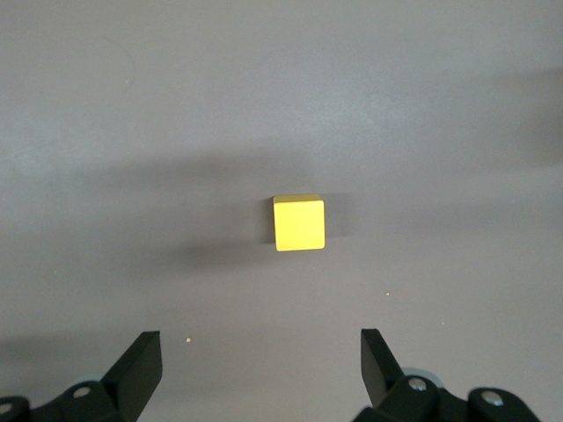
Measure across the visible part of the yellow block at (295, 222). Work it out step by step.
True size ≈ 4.9 cm
Endpoints: (274, 223), (323, 221)
Size in pixels = sqrt((323 - 274)^2 + (223 - 221)^2) = 49 px
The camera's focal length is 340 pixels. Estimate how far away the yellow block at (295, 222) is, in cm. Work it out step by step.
Depth = focal length * true size / size in pixels = 340 * 4.9 / 49 = 34.0 cm
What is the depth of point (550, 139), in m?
0.374
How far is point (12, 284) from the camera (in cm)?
39.4
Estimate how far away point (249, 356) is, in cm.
41.9
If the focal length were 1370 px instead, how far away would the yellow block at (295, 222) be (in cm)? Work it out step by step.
Depth = focal length * true size / size in pixels = 1370 * 4.9 / 49 = 137.0 cm
